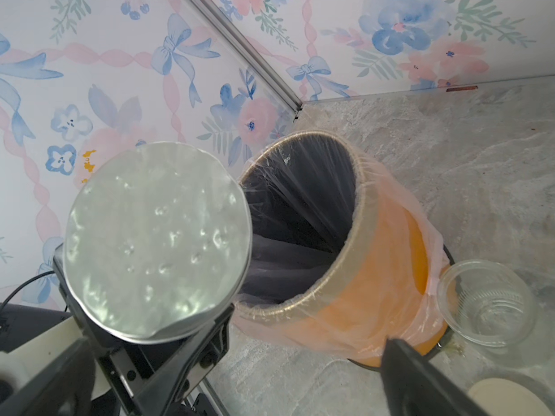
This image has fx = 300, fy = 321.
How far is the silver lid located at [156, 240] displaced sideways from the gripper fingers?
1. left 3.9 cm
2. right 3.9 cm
1

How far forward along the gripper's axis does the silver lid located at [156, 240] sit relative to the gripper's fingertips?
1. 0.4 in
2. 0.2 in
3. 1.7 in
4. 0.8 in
3

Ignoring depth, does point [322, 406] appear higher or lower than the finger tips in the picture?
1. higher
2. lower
2

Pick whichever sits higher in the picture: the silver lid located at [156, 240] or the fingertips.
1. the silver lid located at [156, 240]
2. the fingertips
1

